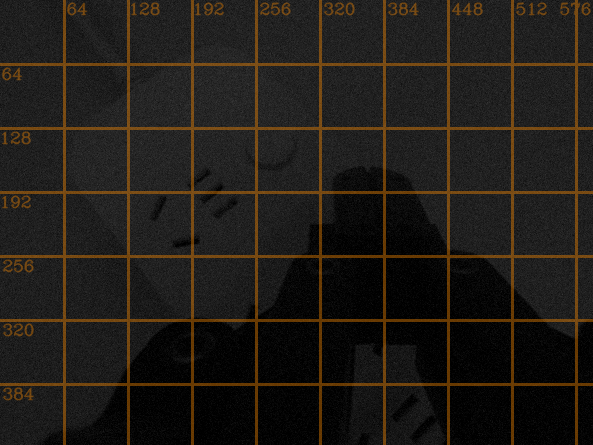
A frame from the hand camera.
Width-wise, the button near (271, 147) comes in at 1.4 cm.
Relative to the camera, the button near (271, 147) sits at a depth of 11.9 cm.
